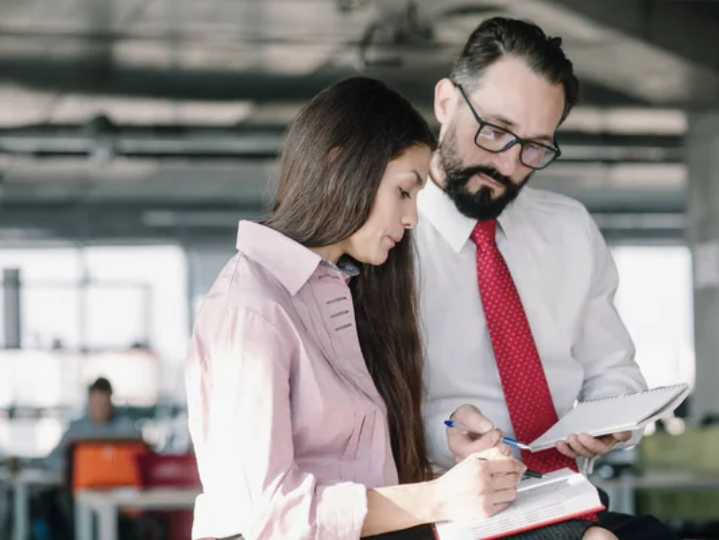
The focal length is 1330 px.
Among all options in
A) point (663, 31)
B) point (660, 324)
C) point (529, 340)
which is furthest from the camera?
point (660, 324)

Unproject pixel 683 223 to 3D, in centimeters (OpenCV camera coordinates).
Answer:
(258, -37, 1066)

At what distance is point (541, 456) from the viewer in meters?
2.54

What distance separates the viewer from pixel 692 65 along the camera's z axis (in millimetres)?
9985

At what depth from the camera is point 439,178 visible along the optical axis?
8.95ft

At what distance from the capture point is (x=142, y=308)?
11605 mm

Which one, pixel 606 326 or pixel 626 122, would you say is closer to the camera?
pixel 606 326

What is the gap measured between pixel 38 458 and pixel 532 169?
27.3 ft

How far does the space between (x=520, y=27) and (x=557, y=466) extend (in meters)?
0.86

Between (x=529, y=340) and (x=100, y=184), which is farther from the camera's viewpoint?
(x=100, y=184)

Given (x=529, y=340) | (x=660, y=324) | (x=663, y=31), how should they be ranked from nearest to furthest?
1. (x=529, y=340)
2. (x=663, y=31)
3. (x=660, y=324)

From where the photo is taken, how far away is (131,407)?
10.8 meters

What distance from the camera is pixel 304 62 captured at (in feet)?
33.1

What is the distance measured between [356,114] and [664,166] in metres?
9.68

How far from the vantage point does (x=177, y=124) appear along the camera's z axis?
35.6 ft

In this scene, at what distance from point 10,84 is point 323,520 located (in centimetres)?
860

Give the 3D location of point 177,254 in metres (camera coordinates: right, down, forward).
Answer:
(-1.71, -0.15, 12.48)

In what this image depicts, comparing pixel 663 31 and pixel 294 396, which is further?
pixel 663 31

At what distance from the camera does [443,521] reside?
1.89 m

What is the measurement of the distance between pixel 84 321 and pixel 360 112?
956 centimetres

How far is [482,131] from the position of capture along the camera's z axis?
2568 millimetres

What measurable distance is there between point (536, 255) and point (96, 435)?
736 cm

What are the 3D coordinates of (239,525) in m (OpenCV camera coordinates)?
(-0.17, 0.36, 1.87)
